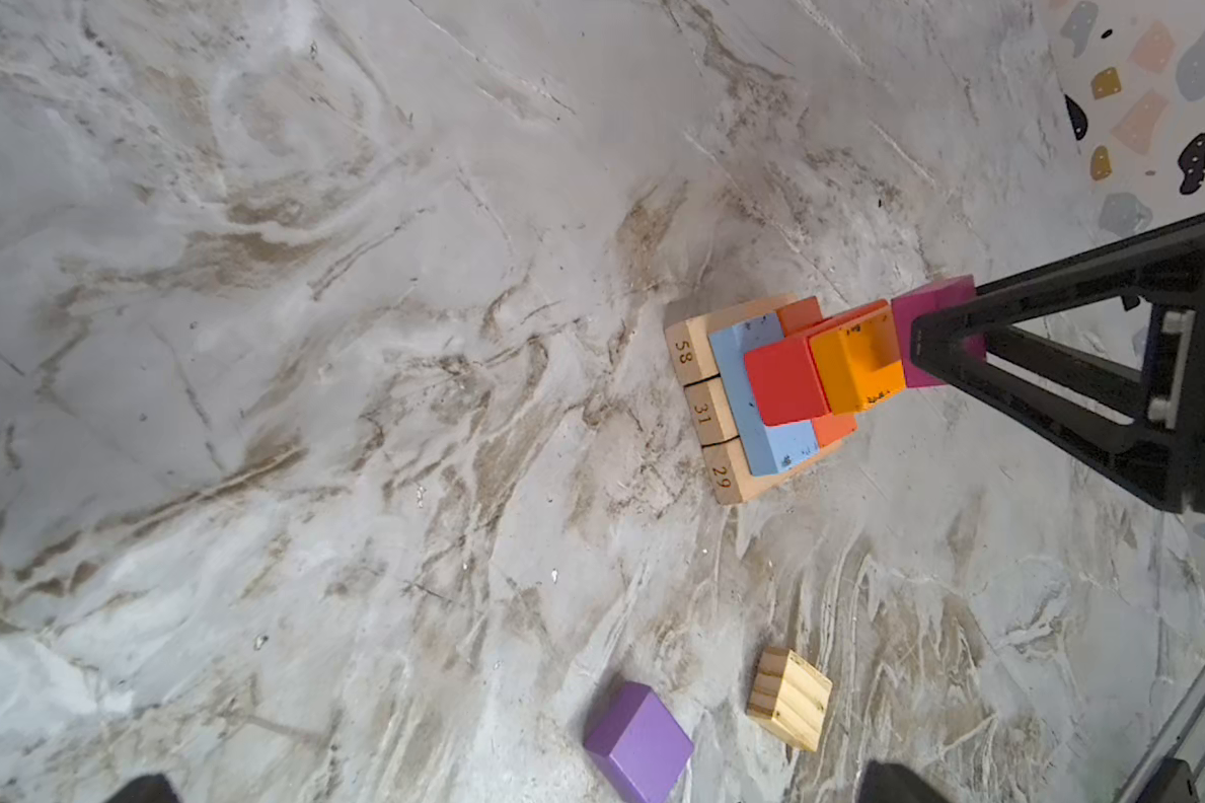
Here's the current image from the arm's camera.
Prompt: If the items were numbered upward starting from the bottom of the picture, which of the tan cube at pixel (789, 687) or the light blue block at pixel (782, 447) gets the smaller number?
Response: The tan cube.

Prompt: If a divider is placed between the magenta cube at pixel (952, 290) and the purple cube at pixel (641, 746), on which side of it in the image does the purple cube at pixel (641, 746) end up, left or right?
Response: Left.

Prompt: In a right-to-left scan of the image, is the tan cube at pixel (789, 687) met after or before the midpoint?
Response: Before.

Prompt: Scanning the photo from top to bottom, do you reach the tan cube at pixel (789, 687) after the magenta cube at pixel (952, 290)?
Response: Yes.

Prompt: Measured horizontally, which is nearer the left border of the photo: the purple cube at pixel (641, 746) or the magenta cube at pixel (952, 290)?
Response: The purple cube.

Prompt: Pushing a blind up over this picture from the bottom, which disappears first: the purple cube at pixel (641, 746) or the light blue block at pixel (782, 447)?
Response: The purple cube.

